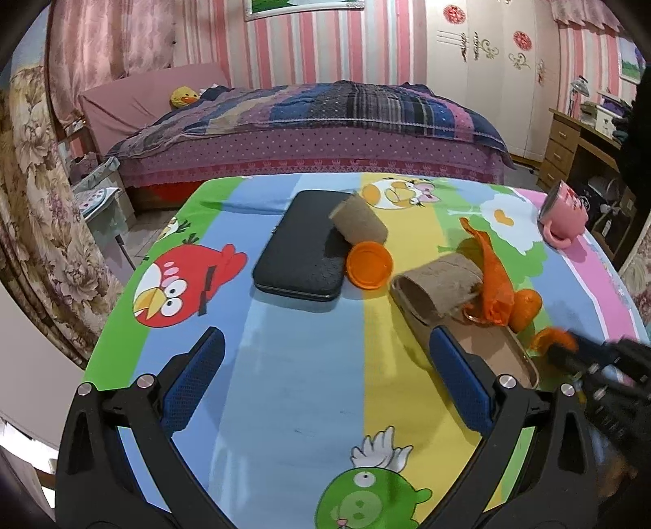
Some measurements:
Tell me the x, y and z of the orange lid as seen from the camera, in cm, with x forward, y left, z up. (21.2, -3.8, -0.4)
